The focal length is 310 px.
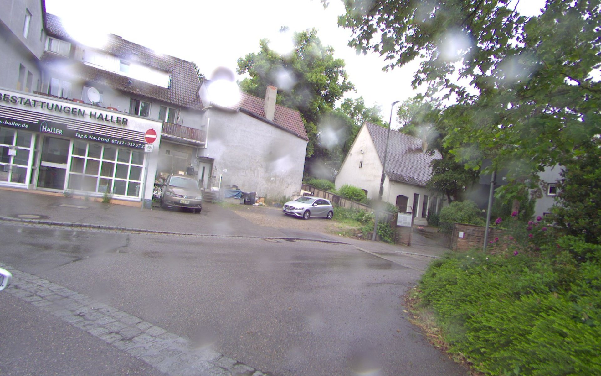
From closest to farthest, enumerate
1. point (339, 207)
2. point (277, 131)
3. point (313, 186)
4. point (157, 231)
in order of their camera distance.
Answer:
point (157, 231), point (339, 207), point (277, 131), point (313, 186)

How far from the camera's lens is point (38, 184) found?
12464 mm

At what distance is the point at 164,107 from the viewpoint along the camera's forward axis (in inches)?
947

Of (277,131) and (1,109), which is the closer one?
(1,109)

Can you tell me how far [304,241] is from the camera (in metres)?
13.2

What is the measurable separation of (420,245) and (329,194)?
929cm

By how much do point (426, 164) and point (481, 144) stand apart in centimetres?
2974

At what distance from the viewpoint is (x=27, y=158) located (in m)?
12.4

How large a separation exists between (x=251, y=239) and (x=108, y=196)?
6600 millimetres

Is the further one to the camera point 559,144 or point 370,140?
point 370,140

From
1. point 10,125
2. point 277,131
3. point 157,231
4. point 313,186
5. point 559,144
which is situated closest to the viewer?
point 559,144

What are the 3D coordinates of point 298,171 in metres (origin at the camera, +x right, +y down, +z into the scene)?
(-0.35, -2.18, 28.55)

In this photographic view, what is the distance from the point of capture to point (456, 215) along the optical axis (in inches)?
854

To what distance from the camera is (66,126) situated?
40.4 ft

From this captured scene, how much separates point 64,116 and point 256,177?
15.3 m

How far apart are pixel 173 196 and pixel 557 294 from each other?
14430mm

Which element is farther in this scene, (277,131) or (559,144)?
(277,131)

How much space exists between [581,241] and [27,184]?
16282mm

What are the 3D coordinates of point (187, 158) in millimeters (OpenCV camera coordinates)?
(-9193, -2948, 24810)

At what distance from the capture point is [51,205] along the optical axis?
1006cm

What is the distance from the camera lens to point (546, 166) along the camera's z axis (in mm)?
5133

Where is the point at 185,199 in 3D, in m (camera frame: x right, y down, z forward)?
(-5.49, 0.15, 14.62)

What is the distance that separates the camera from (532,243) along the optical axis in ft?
18.2
